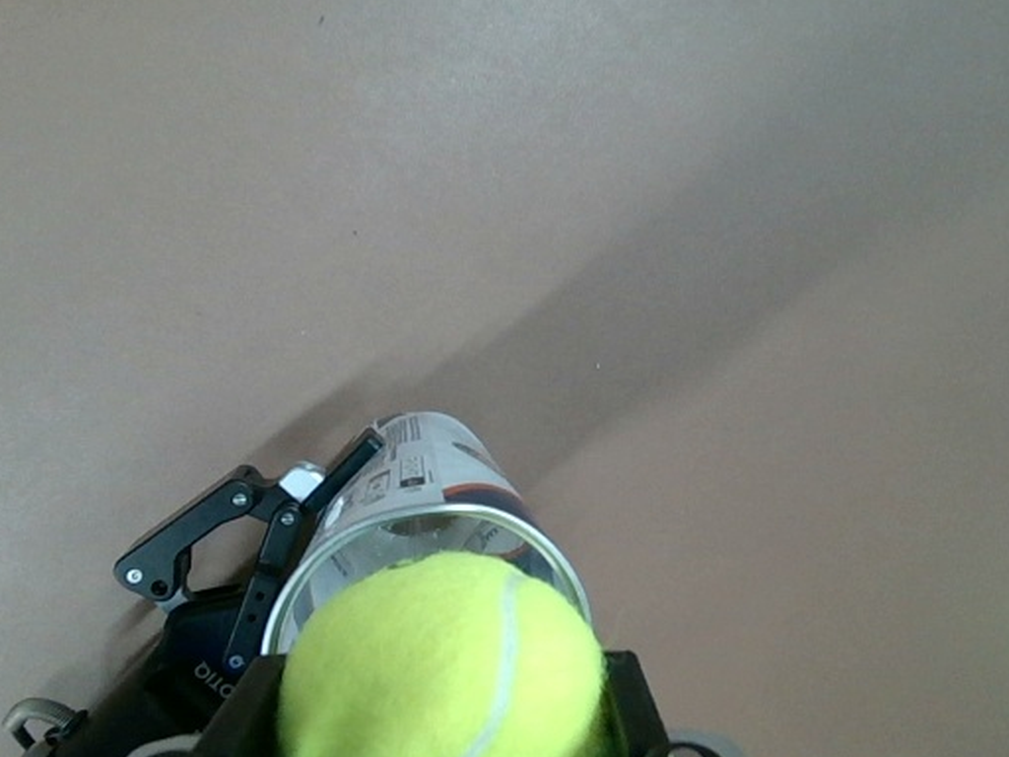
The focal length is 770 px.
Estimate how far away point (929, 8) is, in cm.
36.7
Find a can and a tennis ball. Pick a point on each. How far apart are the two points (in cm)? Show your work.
Can: pixel (416, 501), depth: about 19.2 cm
Tennis ball: pixel (440, 714), depth: about 11.9 cm
Offset in the image plane: about 2.7 cm
Depth offset = 19.2 - 11.9 = 7.3 cm
Total distance = sqrt(offset in the image plane^2 + depth offset^2) = sqrt(2.7^2 + 7.3^2) = 7.8 cm
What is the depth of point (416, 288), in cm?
35.7
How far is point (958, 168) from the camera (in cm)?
38.5
